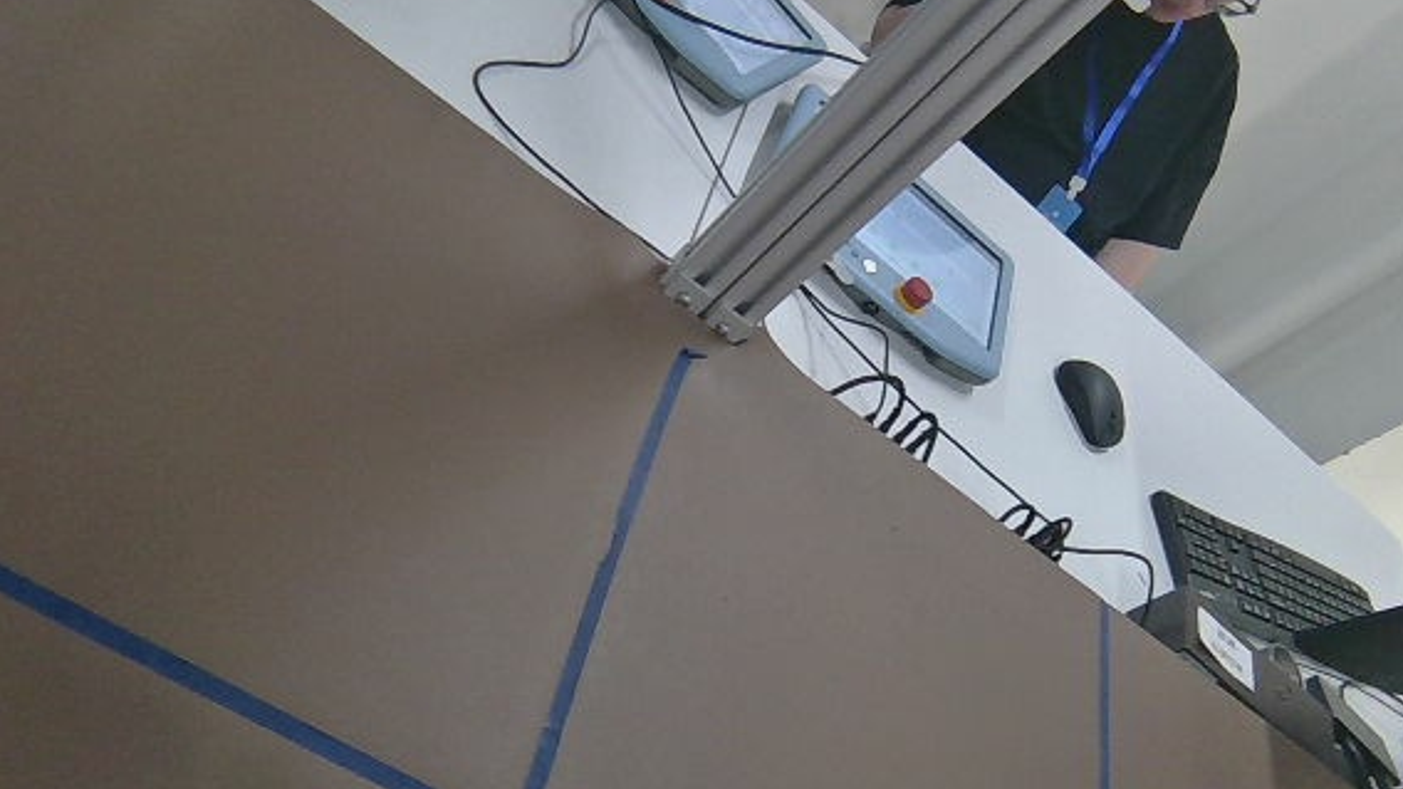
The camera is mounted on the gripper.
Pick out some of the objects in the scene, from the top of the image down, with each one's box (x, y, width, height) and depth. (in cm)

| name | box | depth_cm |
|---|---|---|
| blue lanyard | [1066, 20, 117, 178] | 162.4 |
| black computer mouse | [1054, 359, 72, 91] | 123.1 |
| black keyboard | [1151, 492, 222, 151] | 130.5 |

